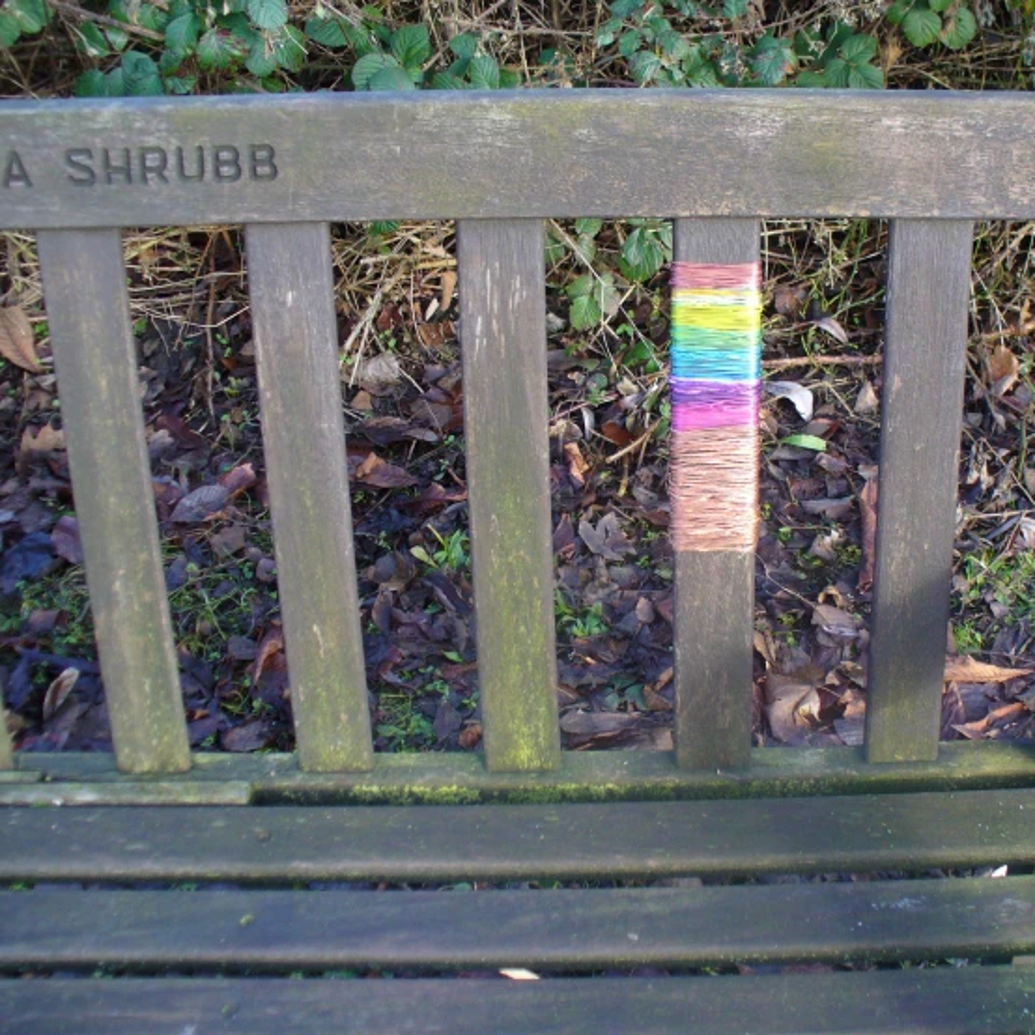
**Question:** Need depth of the vertical wooden slat at (509, 488) from the camera.
**Answer:** Roughly 113.9 centimetres

**Question:** What width must the gripper clear to close on the rainbow colored yarn at (712, 404)?
**Answer:** Roughly 5.1 centimetres

**Question:** Let me know whether the vertical wooden slat at (509, 488) exceeds 3 centimetres in width. Yes or no?
**Answer:** Yes

**Question:** what is distance of the rainbow colored yarn at (712, 404) to the camera
**Answer:** Roughly 114.8 centimetres

**Question:** How long is the rainbow colored yarn at (712, 404), measured along its longest visible side?
**Answer:** Roughly 16.8 centimetres

